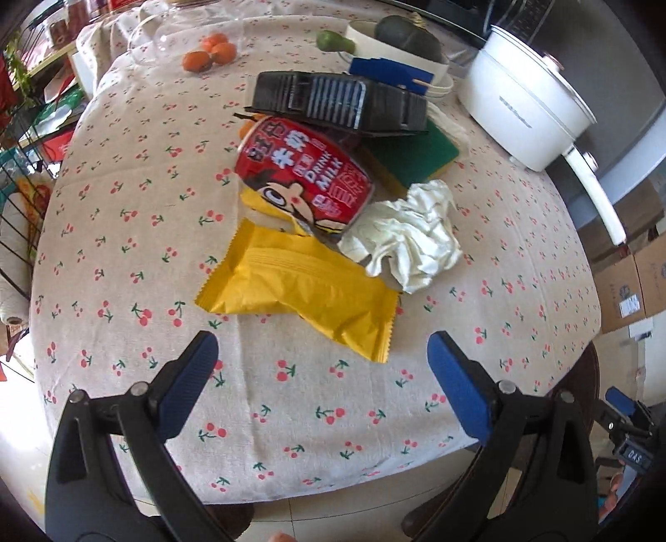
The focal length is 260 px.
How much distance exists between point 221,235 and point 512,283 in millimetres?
265

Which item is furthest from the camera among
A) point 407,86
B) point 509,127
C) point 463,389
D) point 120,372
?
point 509,127

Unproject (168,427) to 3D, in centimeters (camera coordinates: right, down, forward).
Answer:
(-4.9, 5.2, 5.8)

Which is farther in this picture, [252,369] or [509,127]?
[509,127]

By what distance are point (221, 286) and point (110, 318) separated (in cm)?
9.6

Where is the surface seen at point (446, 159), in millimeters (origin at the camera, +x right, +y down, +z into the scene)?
(116, -95, 204)

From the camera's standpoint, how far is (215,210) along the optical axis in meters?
0.181

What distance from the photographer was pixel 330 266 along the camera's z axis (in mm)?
153

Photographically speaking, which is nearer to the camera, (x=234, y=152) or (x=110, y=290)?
(x=110, y=290)

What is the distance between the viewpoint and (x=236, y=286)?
0.143 meters

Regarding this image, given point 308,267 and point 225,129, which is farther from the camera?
point 225,129

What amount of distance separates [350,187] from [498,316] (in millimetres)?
168

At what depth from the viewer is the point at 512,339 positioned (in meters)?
0.175

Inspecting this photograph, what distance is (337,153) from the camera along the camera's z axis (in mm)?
148

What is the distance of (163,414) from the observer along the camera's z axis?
0.188ft

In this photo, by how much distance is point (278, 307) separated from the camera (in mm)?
146

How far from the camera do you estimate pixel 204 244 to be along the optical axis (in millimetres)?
170

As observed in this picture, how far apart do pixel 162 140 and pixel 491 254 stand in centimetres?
34.2

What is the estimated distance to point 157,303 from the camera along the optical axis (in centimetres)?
14.8

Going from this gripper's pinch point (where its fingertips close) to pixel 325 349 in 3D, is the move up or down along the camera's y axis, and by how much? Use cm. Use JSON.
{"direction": "down", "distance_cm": 2.1}

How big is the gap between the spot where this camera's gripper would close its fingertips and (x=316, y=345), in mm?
34

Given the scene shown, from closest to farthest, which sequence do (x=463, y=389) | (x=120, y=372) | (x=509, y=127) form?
(x=463, y=389) → (x=120, y=372) → (x=509, y=127)

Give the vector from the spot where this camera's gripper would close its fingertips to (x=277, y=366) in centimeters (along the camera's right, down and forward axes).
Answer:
(-2.8, 3.0, 1.9)

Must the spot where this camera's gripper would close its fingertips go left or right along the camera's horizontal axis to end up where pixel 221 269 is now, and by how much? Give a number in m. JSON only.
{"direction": "left", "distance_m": 0.061}

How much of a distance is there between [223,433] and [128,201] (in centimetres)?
19.5

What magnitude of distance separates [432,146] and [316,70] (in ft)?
0.680

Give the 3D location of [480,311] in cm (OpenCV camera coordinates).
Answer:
(13.2, 4.1, 18.1)
